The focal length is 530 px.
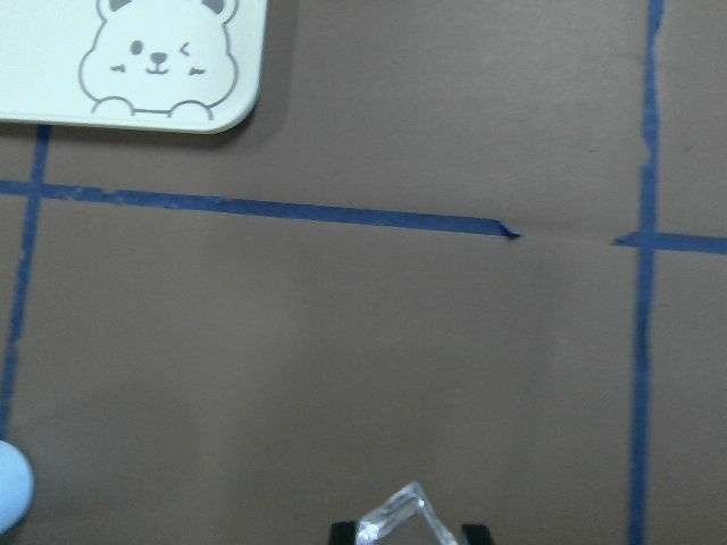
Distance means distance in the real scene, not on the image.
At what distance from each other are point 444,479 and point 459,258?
0.132 meters

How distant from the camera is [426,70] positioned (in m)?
0.336

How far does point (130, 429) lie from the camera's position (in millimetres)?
332

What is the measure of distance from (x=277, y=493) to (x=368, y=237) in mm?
166

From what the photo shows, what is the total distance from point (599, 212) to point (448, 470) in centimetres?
17.8

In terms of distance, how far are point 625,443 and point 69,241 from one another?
0.369 meters

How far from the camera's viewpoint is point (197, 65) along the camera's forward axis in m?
0.351

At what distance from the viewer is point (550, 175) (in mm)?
321

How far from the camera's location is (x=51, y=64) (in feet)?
1.188

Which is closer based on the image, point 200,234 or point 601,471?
point 601,471

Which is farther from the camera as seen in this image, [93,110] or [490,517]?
[93,110]

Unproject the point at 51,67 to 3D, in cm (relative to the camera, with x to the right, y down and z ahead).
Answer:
(-21.7, -14.1, 36.2)

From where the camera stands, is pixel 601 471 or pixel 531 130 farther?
pixel 531 130

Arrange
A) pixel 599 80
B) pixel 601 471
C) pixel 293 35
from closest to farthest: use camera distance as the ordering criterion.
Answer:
pixel 601 471
pixel 599 80
pixel 293 35

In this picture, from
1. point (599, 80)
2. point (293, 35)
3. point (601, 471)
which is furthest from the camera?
point (293, 35)

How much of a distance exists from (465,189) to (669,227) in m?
0.122

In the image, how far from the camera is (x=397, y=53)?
33.9 centimetres

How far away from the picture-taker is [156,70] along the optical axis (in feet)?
1.160

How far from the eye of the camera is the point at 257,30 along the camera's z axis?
349mm

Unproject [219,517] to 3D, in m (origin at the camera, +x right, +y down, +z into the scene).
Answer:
(-0.089, 0.151, 0.321)

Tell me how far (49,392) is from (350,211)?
228 mm

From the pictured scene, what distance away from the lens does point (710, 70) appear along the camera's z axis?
0.317 metres

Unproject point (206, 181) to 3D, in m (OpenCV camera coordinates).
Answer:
(-0.104, -0.059, 0.343)
